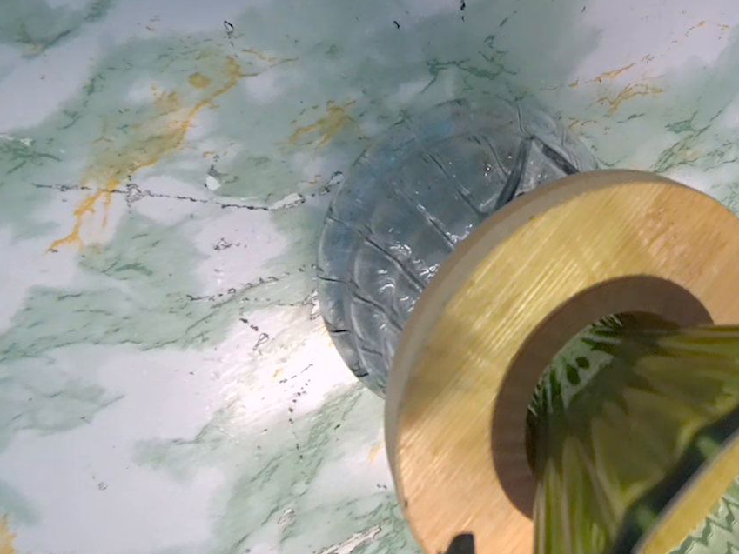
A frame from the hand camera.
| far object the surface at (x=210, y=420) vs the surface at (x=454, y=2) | surface at (x=210, y=420) |
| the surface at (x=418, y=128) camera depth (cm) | 20 |
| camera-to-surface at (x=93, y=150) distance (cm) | 20 |
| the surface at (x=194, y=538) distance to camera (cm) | 25 |
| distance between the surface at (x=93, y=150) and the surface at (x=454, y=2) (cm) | 12 |
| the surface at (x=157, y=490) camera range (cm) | 24 |
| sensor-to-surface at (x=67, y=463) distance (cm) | 23 |
